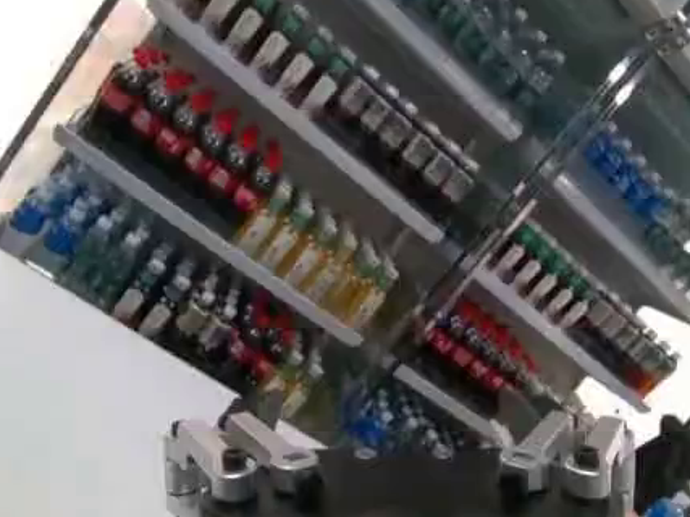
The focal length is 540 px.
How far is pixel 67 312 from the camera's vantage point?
0.54 m

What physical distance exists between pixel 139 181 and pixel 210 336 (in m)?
0.41

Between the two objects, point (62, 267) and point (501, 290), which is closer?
point (62, 267)

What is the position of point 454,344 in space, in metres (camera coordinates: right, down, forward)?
(0.315, 0.247, 1.511)

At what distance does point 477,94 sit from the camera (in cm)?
135.0

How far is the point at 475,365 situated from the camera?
1537mm

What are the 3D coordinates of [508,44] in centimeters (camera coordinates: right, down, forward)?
(41.6, -54.4, 135.0)

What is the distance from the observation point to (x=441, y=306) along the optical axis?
129.7 centimetres

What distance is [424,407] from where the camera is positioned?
168.3 centimetres

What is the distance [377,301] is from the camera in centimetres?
142.9

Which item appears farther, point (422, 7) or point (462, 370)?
point (462, 370)

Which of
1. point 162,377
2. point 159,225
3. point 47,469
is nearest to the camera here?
point 47,469

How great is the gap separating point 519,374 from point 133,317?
1.10 metres

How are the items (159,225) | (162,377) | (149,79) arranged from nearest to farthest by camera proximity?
(162,377) < (149,79) < (159,225)

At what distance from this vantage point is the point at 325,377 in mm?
1495

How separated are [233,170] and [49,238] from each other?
1.467ft

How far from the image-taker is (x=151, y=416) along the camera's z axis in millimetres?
494

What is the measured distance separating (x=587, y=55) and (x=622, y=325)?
0.81m

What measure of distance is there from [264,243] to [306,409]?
0.49 meters

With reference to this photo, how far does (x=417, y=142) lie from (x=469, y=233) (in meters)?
0.27

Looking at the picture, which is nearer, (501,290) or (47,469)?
(47,469)

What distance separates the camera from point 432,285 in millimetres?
1329

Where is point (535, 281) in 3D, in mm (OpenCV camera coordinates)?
(557, 69, 1537)
